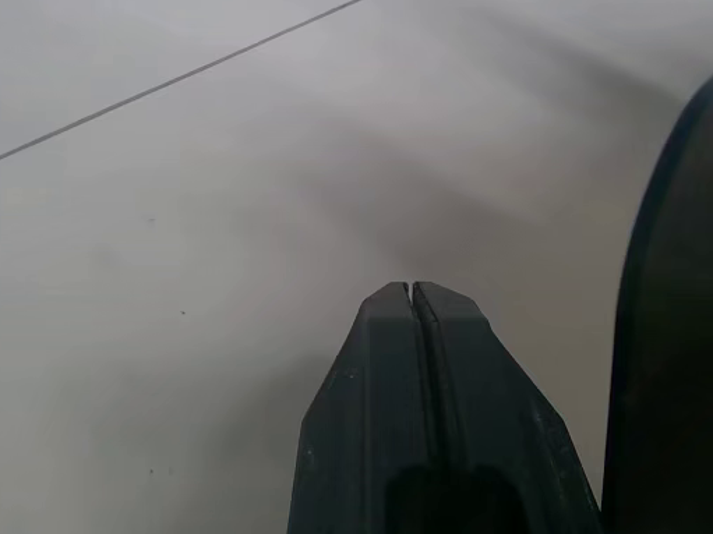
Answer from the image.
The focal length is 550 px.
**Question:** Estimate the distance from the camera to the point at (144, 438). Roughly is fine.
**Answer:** 0.10m

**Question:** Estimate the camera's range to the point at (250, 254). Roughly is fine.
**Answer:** 0.13m

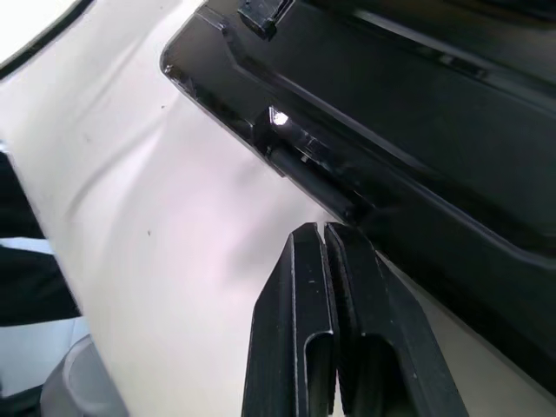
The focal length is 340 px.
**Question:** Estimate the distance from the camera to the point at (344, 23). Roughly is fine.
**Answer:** 0.09m

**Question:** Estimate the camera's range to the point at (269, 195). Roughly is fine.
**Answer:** 0.13m

